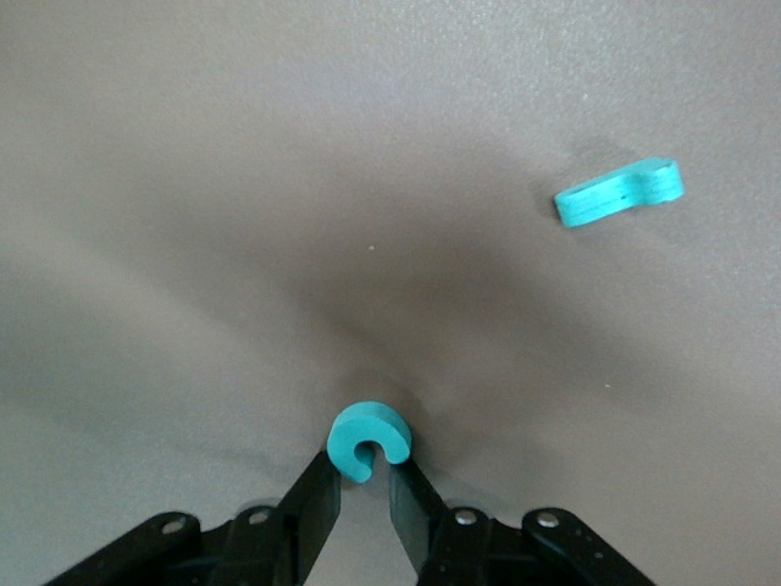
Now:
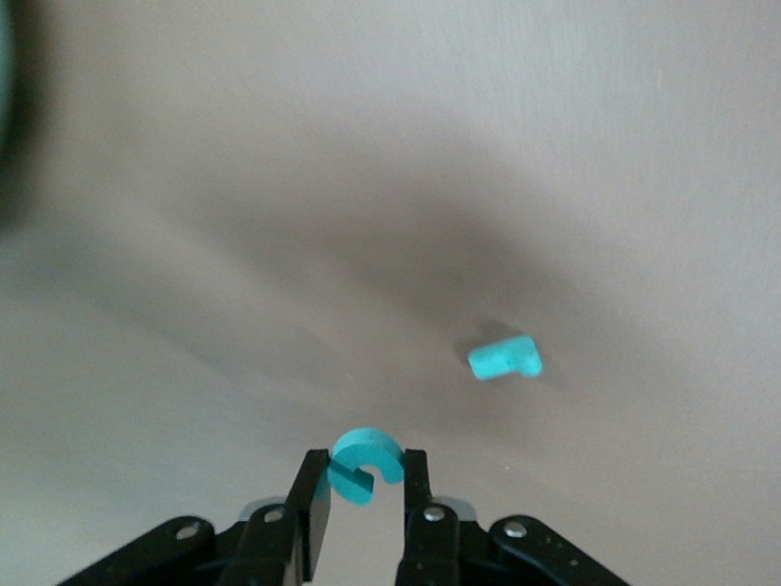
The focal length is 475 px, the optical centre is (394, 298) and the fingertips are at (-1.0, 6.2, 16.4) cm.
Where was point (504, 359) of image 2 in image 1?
[616, 190]
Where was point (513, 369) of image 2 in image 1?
[631, 202]
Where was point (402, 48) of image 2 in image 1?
out of view
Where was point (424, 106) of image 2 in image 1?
out of view
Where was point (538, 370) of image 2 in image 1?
[679, 194]
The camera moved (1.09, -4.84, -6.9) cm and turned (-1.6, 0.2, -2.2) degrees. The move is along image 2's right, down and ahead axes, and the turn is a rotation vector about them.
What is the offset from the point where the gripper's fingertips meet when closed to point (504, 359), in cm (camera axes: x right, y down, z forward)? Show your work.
Match in image 1: (616, 190)
Lens distortion: small
Without the rotation = (616, 190) rotated by (1.6, -0.2, 2.2) degrees = (620, 185)
Shift in y = 185 - 359 = -174 px
Pixels from centre = 185 - 298 = -113 px
Depth = (focal length * move down - pixels from centre * move ahead) / shift = (475 * (-4.84) - (-113) * (-6.9)) / (-174) = (-2299 - 779.7) / (-174) = -3078.7 / (-174) = 17.7 cm
Right of the camera = (x - centre x) * depth / focal length = (504 - 394) * 17.7 / 475 = 4.1 cm
Down from the camera = (y - centre y) * depth / focal length = (359 - 298) * 17.7 / 475 = 2.3 cm
From the fingertips = (right, down, depth) - fingertips = (4.1, 2.3, 17.7) - (-1.0, 6.2, 16.4) = (5.1, -3.9, 1.3) cm
Is that point where the fingertips would close? no
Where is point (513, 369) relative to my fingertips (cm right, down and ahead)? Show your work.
Match in image 1: (631, 202)
Lens distortion: small
Without the rotation = (631, 202) rotated by (1.6, -0.2, 2.2) degrees = (634, 197)
Shift in y = 197 - 369 = -172 px
Pixels from centre = 197 - 298 = -101 px
Depth = (focal length * move down - pixels from centre * move ahead) / shift = (475 * (-4.84) - (-101) * (-6.9)) / (-172) = (-2299 - 696.9) / (-172) = -2995.9 / (-172) = 17.4 cm
Right of the camera = (x - centre x) * depth / focal length = (513 - 394) * 17.4 / 475 = 4.4 cm
Down from the camera = (y - centre y) * depth / focal length = (369 - 298) * 17.4 / 475 = 2.6 cm
From the fingertips = (right, down, depth) - fingertips = (4.4, 2.6, 17.4) - (-1.0, 6.2, 16.4) = (5.4, -3.6, 1.0) cm
Is that point where the fingertips would close? no
